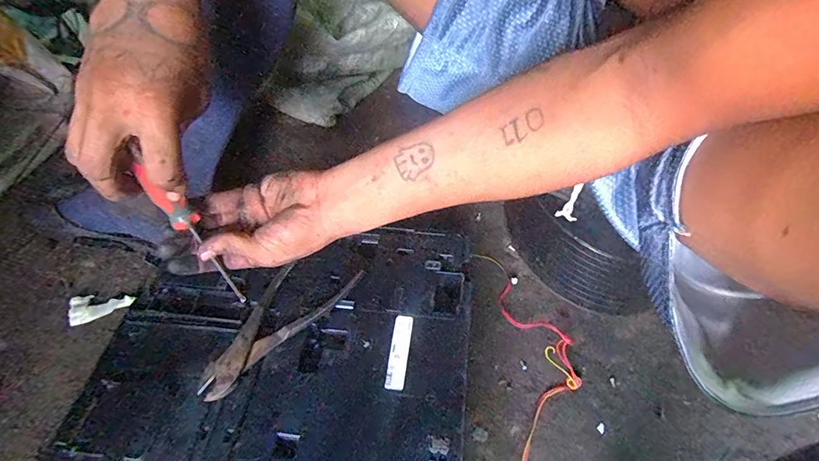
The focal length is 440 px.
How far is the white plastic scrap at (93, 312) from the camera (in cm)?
53.7
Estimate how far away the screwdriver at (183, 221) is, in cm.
36.9
